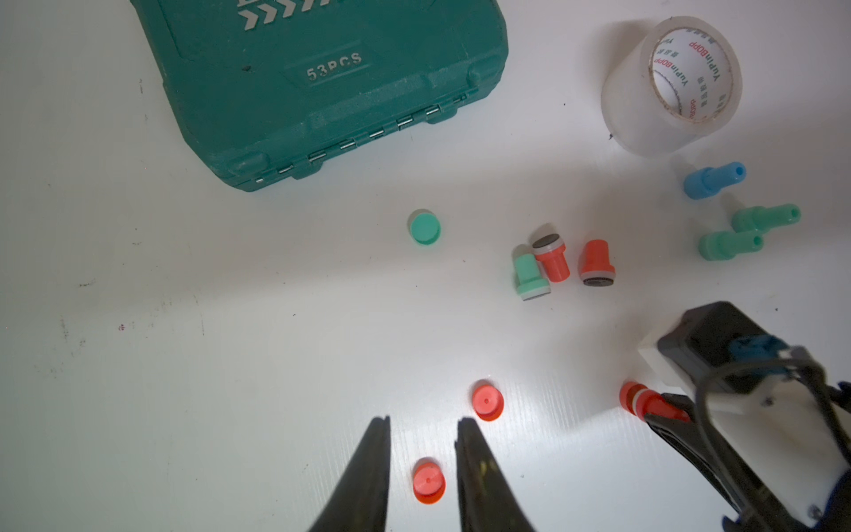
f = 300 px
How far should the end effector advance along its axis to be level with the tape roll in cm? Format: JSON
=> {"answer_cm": 27.3}
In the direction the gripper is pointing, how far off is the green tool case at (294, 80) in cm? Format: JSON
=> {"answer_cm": 17.3}
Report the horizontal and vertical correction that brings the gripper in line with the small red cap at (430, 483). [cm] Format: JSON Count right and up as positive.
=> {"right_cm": 0.5, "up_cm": -16.9}
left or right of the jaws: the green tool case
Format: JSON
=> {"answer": "left"}
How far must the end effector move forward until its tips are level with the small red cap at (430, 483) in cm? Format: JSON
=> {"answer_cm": 7.8}
